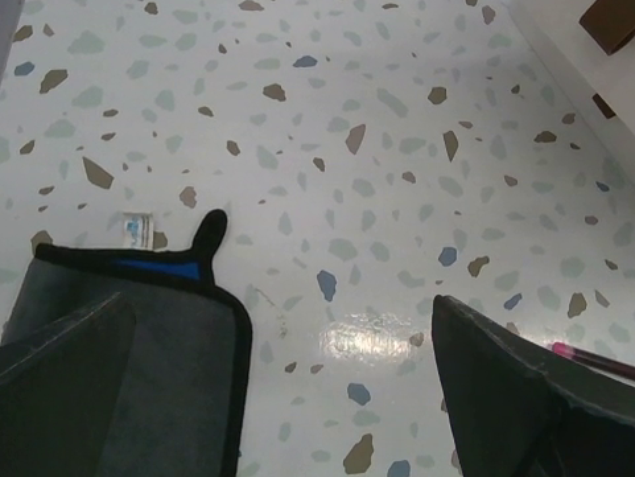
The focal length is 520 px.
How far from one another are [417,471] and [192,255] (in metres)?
0.198

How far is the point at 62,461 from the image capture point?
0.344ft

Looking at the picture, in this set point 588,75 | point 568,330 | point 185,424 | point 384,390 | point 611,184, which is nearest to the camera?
point 588,75

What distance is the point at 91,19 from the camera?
0.410m

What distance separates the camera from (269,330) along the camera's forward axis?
13.41 inches

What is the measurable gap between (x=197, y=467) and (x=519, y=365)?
263 mm

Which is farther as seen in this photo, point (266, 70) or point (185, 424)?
point (266, 70)

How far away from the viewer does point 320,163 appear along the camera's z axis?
0.384 metres

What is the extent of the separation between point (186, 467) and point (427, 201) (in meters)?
0.238

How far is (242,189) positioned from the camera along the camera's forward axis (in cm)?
37.2

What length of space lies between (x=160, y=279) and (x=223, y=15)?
230mm

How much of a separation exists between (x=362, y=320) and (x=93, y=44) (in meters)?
0.302

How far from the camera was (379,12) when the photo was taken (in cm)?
43.5

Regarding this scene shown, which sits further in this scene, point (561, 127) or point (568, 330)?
point (561, 127)

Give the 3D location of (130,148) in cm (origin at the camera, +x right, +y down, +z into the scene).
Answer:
(-13.9, -6.6, 37.5)

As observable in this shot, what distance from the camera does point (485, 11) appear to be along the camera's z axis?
0.445m

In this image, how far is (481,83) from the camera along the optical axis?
41.9cm

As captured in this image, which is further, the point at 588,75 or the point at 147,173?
the point at 147,173

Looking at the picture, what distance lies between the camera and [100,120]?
0.380 m

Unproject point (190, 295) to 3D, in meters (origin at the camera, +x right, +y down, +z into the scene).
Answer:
(-0.083, 0.037, 0.336)

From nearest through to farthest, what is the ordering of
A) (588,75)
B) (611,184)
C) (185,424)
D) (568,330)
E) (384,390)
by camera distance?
(588,75)
(185,424)
(384,390)
(568,330)
(611,184)

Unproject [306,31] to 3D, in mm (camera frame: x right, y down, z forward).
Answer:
(-9, -173, 423)

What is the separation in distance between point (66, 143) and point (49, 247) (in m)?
0.092
